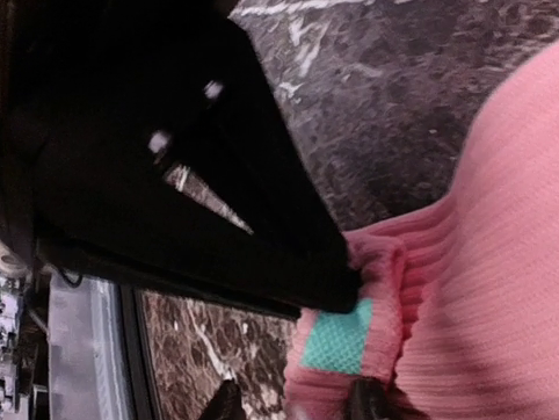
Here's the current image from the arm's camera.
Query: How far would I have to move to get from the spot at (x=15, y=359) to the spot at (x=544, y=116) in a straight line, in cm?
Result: 339 centimetres
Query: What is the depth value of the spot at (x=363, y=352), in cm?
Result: 9 centimetres
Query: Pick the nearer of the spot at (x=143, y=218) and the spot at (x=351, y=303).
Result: The spot at (x=143, y=218)
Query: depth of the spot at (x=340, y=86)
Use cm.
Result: 15 centimetres
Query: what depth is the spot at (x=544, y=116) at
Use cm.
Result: 7 centimetres
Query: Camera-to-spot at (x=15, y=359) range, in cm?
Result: 246 centimetres
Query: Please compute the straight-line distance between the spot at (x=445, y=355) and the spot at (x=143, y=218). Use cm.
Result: 7 centimetres
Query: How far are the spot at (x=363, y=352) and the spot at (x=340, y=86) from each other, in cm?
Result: 10 centimetres
